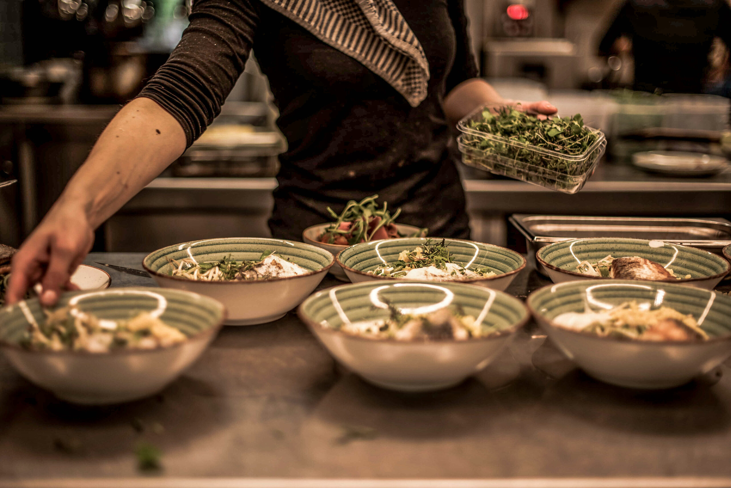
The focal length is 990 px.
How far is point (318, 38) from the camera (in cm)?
139.6
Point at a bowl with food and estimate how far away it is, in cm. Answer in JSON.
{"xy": [414, 329], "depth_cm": 94.7}
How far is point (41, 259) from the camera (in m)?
0.978
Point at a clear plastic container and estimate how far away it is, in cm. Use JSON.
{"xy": [524, 153], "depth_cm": 128.4}
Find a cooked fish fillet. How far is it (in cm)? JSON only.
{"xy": [637, 269], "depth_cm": 112.7}
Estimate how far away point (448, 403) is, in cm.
95.0
